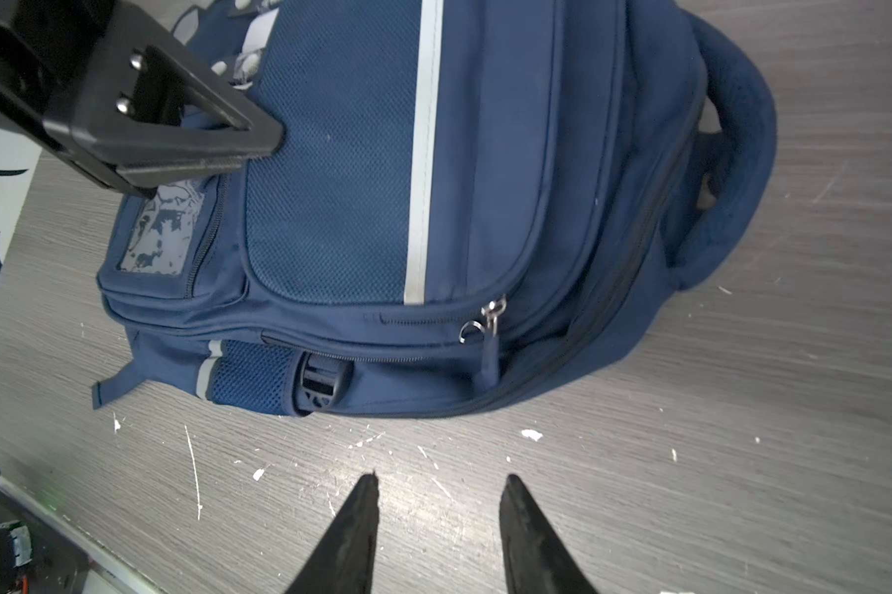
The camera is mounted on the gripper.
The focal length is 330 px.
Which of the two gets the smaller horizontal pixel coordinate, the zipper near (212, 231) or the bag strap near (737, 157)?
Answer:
the zipper
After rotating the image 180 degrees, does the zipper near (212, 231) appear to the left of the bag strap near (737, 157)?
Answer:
no
